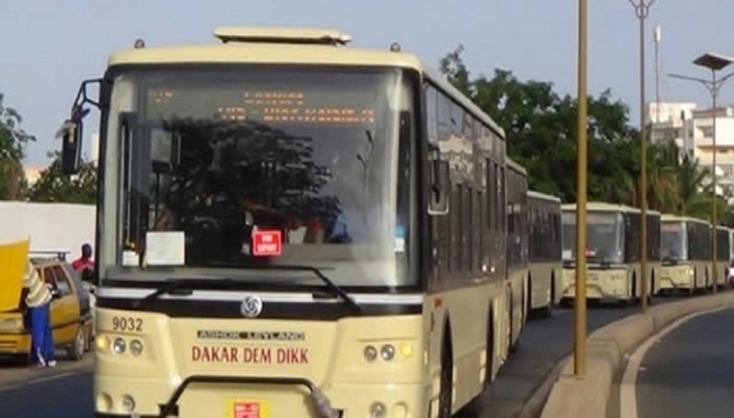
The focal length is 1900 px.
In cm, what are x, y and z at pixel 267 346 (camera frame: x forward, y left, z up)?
(1291, 68, -93)

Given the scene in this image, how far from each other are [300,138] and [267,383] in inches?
68.6

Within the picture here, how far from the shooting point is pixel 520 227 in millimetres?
32531

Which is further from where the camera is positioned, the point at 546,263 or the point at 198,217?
the point at 546,263

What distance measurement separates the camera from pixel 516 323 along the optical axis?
28328 mm

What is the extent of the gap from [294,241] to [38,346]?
595 inches

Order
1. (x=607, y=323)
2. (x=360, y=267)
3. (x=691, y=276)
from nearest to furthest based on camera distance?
(x=360, y=267) → (x=607, y=323) → (x=691, y=276)

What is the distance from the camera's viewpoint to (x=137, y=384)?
1291 cm

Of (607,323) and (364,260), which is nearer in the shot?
(364,260)

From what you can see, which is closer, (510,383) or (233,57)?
(233,57)

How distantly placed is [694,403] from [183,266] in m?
10.5

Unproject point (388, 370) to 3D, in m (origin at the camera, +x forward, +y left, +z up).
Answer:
(12.89, -0.15, -1.09)

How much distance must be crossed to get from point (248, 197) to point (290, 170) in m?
0.35

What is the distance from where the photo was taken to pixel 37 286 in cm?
2734

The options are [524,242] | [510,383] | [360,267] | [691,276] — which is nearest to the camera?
[360,267]

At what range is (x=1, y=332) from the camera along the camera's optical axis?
90.3ft

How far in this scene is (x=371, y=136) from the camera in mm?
13188

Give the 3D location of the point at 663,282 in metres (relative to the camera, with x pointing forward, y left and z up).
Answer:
(71.31, -11.12, -2.77)

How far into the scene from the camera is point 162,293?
1297cm

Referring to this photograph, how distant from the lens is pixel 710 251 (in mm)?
77688

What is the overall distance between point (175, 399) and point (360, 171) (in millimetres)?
2026

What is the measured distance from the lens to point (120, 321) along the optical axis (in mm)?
13023

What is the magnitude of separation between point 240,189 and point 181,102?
2.44ft
